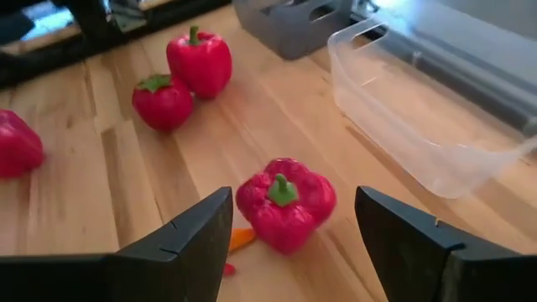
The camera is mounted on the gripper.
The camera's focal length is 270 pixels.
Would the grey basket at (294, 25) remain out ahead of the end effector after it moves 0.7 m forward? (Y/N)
N

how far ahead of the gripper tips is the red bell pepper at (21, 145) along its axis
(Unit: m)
The red bell pepper at (21, 145): 0.199 m.

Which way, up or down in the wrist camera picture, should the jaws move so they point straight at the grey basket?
It has to go up to point at the grey basket.

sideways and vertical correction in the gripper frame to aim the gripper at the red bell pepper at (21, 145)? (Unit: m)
The alignment correction needed for the red bell pepper at (21, 145) in the end effector's frame is 0.304 m left and 0.047 m down.

